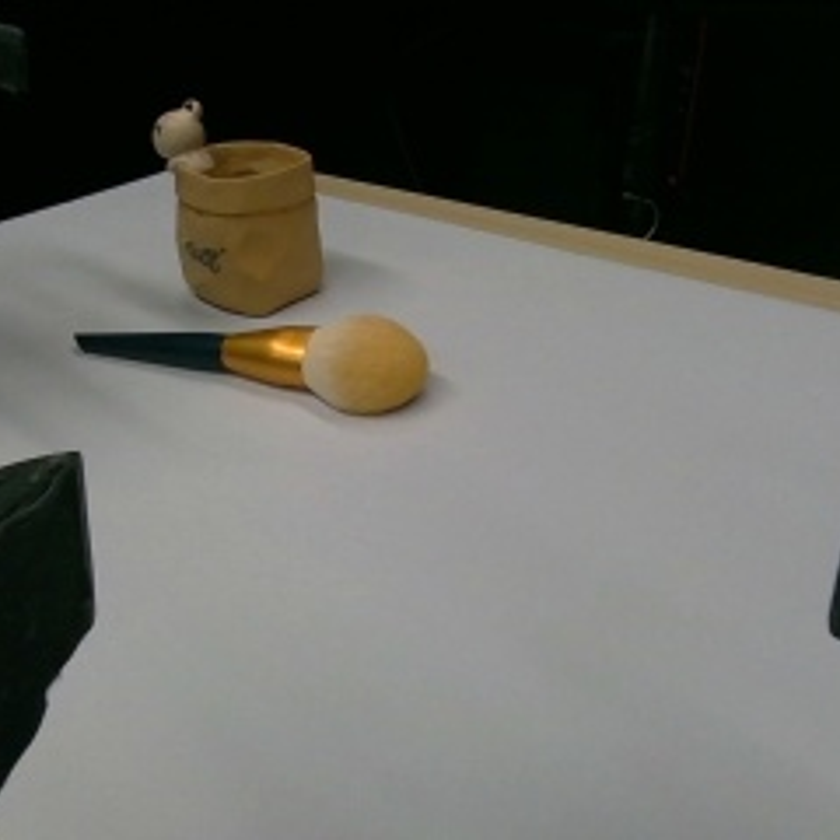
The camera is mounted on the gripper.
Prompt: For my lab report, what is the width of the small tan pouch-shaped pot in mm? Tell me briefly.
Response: Best guess: 77 millimetres.

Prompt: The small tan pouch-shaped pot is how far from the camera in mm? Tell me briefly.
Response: Maybe 398 millimetres.

